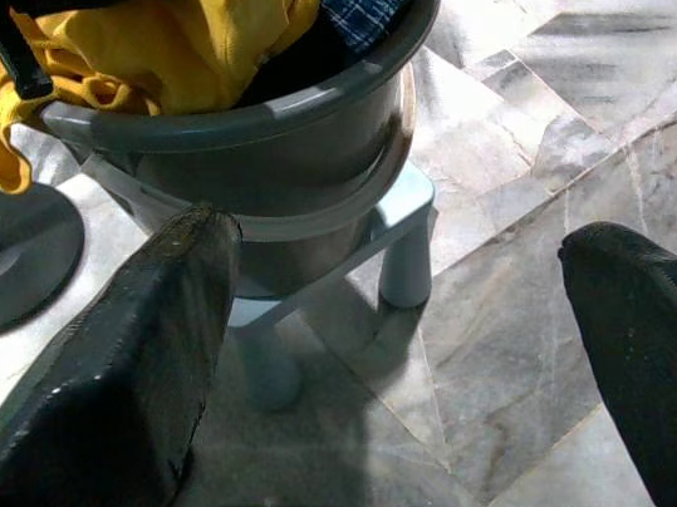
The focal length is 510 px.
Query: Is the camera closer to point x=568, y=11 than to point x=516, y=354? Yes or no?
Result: no
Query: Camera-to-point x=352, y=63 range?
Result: 0.269 meters
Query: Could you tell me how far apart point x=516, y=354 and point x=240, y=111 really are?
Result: 0.604 meters
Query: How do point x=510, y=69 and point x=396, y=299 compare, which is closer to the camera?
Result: point x=396, y=299
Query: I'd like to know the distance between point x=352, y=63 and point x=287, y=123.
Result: 0.051 meters
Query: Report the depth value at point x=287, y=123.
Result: 0.256 meters
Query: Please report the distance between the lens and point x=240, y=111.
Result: 0.254 meters
